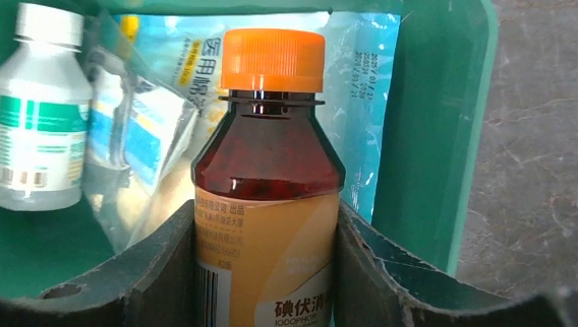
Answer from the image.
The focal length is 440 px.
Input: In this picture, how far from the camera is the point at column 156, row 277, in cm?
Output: About 8 centimetres.
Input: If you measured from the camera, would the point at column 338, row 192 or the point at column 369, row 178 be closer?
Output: The point at column 338, row 192.
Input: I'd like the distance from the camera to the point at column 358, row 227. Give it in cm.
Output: About 11 centimetres.
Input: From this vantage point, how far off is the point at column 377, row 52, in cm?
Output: About 21 centimetres.
